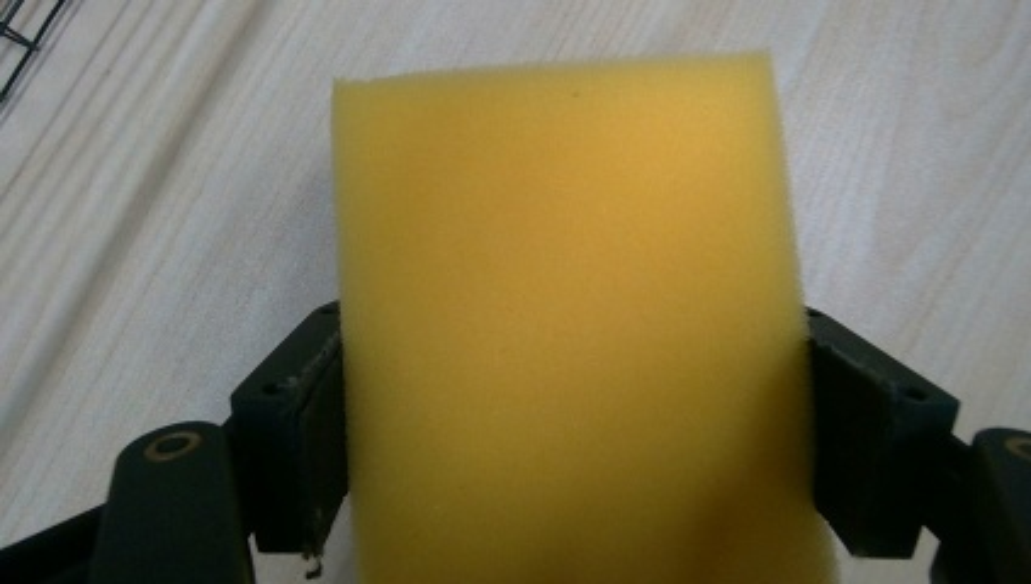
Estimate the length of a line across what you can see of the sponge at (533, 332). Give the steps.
Physical span ≈ 6.9 cm
Edge pixels: (345, 343), (802, 318)
Span in the image = √((802 − 345)² + (343 − 318)²) = 458 px
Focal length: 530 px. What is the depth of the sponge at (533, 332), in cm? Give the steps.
Distance from the camera = focal length × physical span ÷ span in the image = 530 × 6.9 ÷ 458 = 8.0 cm
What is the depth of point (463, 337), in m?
0.074
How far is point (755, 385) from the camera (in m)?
0.076
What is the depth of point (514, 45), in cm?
11.9
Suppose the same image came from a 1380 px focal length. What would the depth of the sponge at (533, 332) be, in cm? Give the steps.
Distance from the camera = focal length × physical span ÷ span in the image = 1380 × 6.9 ÷ 458 = 20.8 cm
